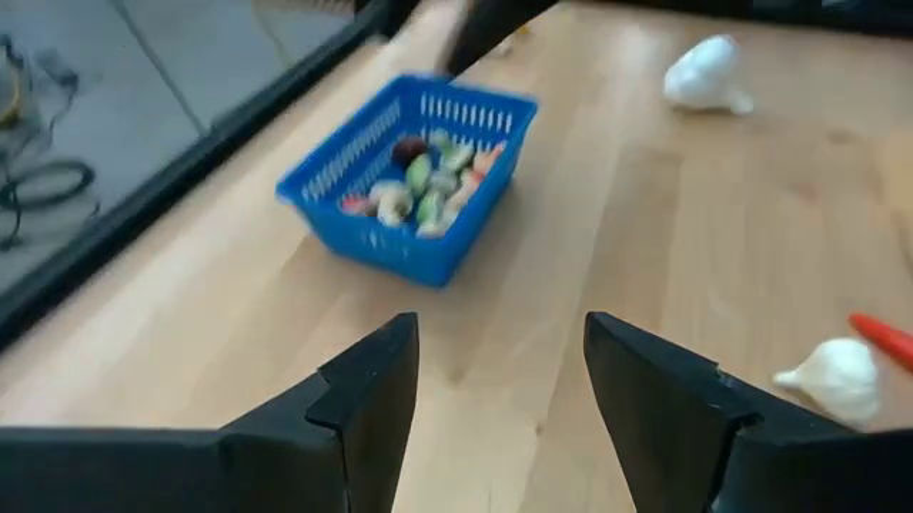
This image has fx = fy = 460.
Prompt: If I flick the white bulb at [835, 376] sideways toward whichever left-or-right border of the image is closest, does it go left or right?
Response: Right

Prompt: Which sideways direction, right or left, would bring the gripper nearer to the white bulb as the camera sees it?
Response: Right

